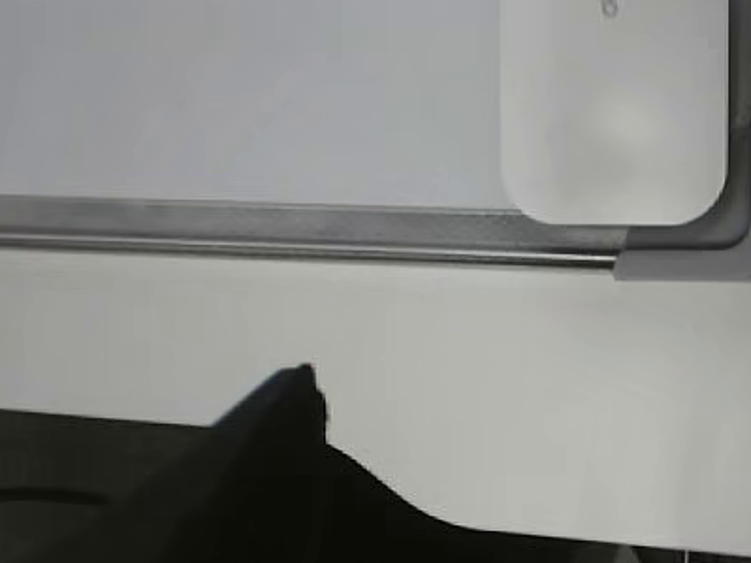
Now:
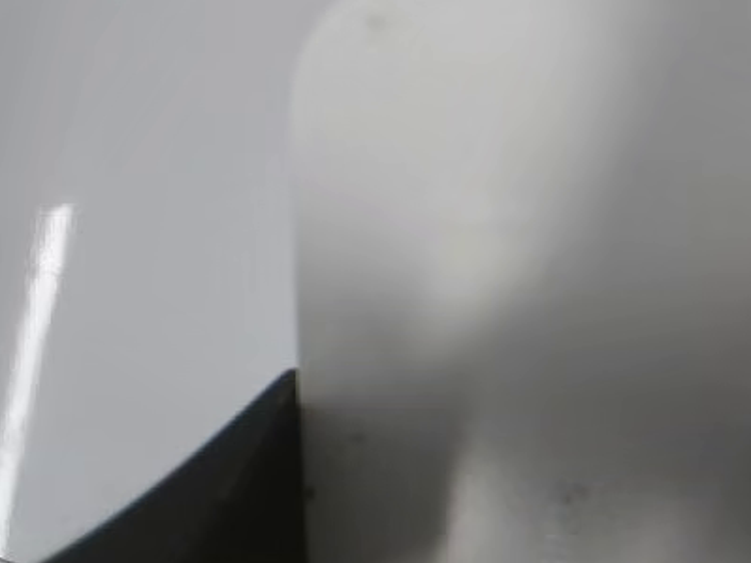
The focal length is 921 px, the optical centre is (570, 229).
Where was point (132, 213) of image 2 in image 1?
out of view
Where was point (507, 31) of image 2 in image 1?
out of view
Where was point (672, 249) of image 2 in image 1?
out of view
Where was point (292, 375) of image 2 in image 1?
on the gripper
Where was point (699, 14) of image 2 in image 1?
out of view
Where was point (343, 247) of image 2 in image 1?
out of view
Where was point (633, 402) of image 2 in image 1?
out of view
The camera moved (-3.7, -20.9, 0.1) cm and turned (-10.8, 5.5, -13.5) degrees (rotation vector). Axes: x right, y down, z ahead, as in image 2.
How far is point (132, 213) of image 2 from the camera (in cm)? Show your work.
In image 1: out of view, so can't triangulate
Depth ≈ 28.5 cm
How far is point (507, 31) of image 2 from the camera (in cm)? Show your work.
In image 1: out of view, so can't triangulate
Depth ≈ 9.2 cm
